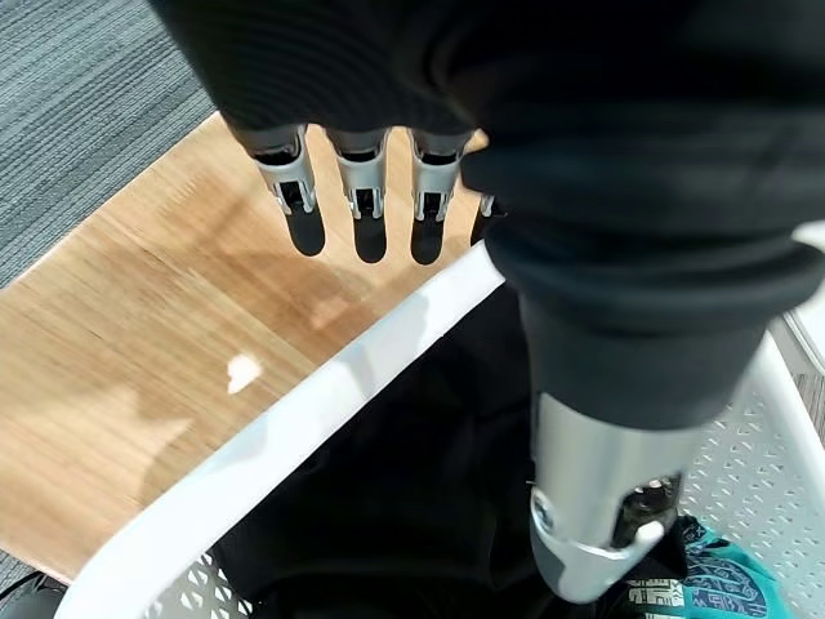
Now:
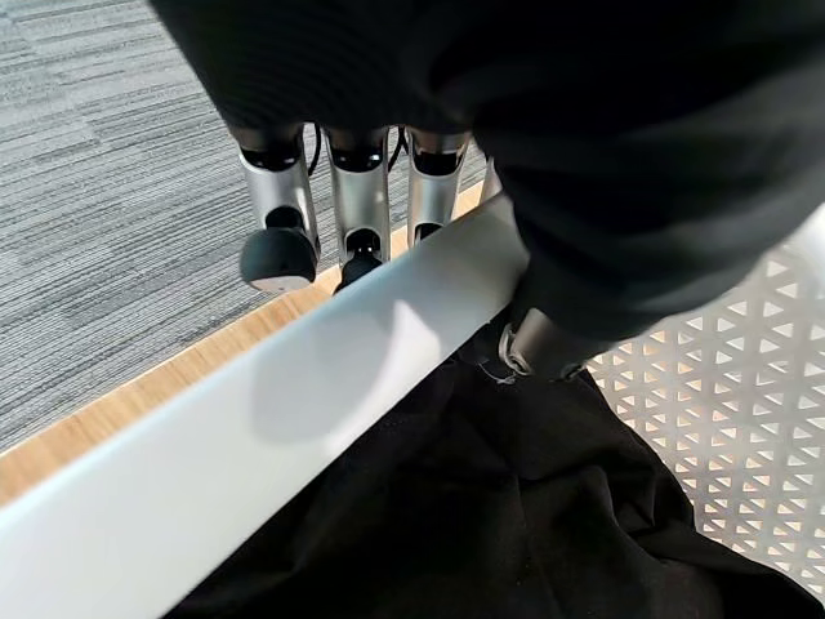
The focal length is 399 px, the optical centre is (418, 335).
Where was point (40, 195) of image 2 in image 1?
out of view
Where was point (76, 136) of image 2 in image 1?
out of view
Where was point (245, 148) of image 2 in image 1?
on the gripper
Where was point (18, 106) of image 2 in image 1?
out of view
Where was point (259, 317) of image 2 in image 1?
[80, 237]
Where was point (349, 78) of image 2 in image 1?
on the gripper
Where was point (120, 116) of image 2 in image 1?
out of view
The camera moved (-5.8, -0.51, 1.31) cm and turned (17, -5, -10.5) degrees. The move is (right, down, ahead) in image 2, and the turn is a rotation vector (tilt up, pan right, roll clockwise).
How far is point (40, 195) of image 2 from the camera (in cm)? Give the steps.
In image 1: out of view, so can't triangulate
Depth ≈ 57.8 cm
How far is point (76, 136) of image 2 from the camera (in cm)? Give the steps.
In image 1: out of view, so can't triangulate
Depth ≈ 62.2 cm
